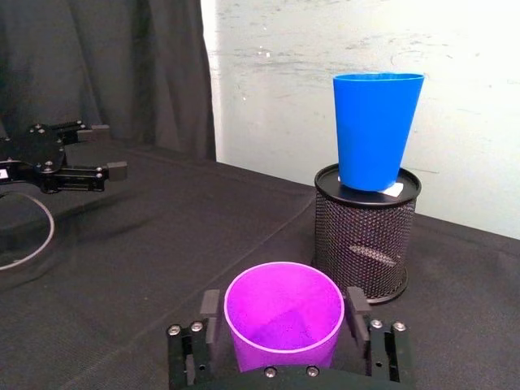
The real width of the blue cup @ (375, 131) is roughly 2 inches.
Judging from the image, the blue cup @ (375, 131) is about 4 inches long.
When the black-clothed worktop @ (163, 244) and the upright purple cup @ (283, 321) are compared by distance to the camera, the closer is the upright purple cup.
